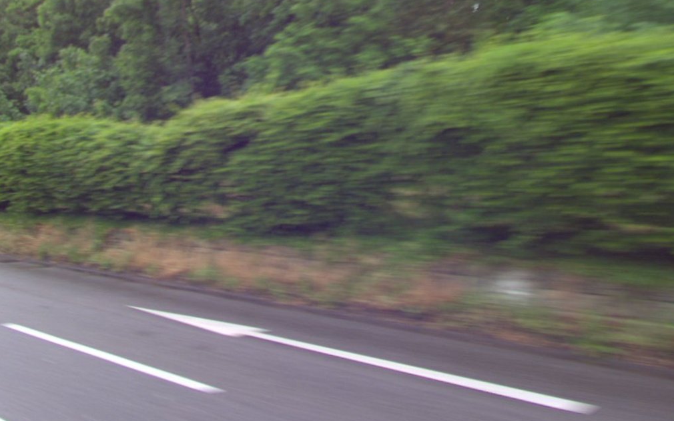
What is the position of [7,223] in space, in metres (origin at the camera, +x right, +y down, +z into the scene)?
(-6.95, 0.29, 13.26)

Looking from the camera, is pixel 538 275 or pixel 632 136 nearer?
pixel 632 136

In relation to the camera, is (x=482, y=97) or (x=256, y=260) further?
(x=256, y=260)

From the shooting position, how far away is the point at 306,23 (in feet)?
54.4

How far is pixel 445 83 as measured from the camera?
7302mm

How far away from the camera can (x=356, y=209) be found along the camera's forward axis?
8240mm

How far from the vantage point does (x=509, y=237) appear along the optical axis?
7.40 m

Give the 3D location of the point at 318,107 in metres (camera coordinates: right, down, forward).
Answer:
(-0.23, -1.23, 8.12)

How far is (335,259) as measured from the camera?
8223mm

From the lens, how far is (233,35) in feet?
79.1

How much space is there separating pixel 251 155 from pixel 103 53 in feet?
55.3

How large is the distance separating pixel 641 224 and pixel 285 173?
13.2 feet

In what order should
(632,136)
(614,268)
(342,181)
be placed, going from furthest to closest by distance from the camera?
(342,181) > (614,268) > (632,136)

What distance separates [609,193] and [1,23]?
3032 centimetres

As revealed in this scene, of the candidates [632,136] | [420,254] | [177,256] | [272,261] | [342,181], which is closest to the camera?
[632,136]

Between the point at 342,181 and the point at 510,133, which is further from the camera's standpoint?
the point at 342,181

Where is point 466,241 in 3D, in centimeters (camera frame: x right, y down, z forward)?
(136, 31, 751)

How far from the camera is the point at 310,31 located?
651 inches

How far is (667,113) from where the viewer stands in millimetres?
6092

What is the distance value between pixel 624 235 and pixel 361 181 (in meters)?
2.83

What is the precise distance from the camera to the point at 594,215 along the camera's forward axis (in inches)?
286

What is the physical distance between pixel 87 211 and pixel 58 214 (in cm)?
73

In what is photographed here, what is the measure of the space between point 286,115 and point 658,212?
412cm
